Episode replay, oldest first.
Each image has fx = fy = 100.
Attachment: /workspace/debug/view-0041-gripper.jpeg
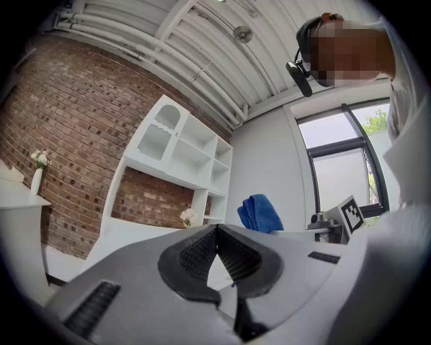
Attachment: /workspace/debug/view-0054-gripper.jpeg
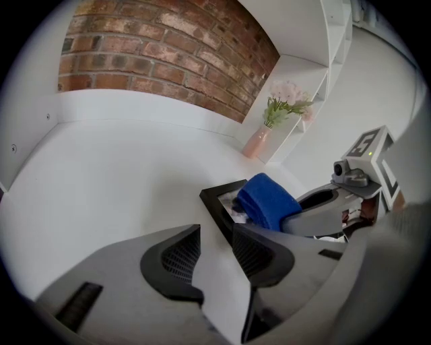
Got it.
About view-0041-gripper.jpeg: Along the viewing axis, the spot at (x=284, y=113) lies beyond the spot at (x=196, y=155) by 25 cm.
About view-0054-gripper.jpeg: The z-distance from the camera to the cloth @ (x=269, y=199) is 12 cm.
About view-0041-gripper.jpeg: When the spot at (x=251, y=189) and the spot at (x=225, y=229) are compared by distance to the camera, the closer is the spot at (x=225, y=229).
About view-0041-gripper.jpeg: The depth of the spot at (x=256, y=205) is 16 cm.
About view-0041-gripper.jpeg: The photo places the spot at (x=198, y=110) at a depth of 147 cm.
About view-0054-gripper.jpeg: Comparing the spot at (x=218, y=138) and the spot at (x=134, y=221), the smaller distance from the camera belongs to the spot at (x=134, y=221).
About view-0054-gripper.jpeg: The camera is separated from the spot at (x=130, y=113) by 21 cm.
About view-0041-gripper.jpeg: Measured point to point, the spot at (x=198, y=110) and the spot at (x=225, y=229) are 176 cm apart.
